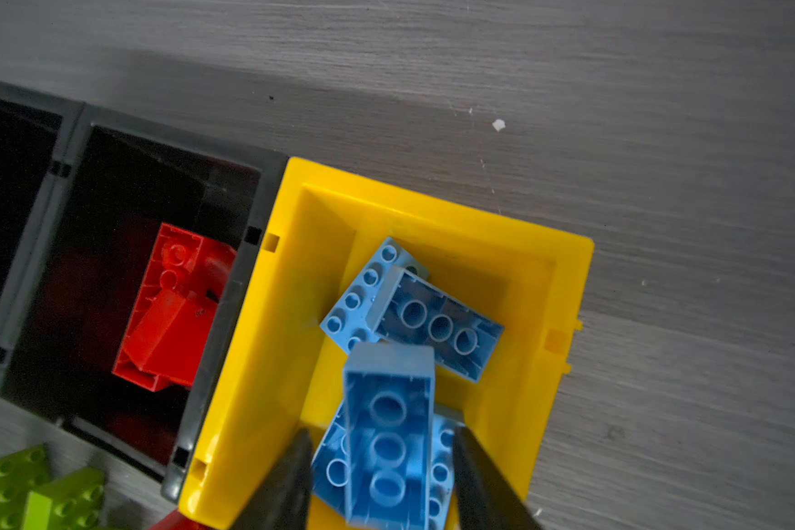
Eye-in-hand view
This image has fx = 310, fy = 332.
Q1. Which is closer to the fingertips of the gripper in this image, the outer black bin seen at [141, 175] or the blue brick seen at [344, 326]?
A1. The blue brick

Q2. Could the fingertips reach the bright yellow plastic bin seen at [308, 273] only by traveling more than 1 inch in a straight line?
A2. Yep

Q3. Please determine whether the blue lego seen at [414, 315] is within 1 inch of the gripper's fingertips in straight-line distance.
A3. Nope

